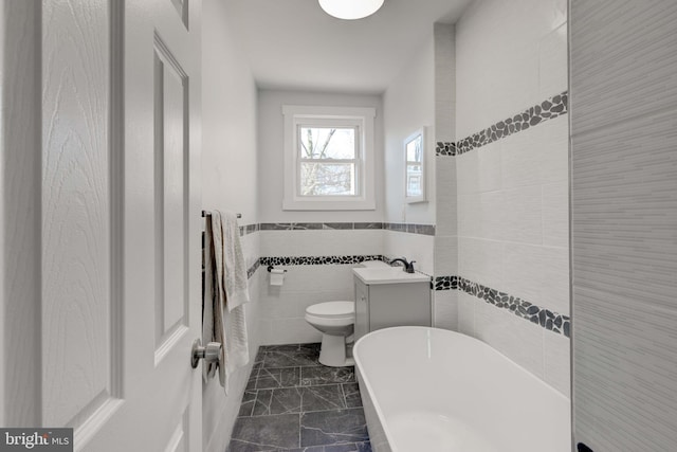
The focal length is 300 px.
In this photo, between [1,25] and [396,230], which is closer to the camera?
[1,25]

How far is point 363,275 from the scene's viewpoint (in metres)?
2.18

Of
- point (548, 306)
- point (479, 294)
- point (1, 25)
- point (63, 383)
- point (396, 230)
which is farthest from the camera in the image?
point (396, 230)

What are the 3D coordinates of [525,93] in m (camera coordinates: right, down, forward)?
(0.87, -0.62, 1.41)

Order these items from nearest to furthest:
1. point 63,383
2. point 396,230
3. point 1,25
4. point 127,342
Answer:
point 1,25, point 63,383, point 127,342, point 396,230

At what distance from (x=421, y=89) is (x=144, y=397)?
2361 millimetres

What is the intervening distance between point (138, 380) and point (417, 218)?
2.07m

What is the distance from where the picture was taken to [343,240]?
3113mm

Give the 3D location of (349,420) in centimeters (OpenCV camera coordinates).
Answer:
(7, 122, 189)

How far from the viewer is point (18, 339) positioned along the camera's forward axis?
0.86 feet

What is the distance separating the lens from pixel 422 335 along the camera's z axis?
1.91m

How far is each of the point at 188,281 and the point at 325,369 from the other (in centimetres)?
212

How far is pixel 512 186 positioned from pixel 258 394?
213 cm

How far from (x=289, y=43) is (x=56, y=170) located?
2.31 meters

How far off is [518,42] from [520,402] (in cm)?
168

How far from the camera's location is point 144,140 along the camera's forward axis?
484mm

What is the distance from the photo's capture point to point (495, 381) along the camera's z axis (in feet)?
5.02

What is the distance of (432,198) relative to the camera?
81.2 inches

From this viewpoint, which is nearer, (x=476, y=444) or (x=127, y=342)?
(x=127, y=342)

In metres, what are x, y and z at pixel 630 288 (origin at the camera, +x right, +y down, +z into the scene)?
(0.32, 0.07, 0.33)

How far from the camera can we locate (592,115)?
375 millimetres

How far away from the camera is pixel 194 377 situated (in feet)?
2.49
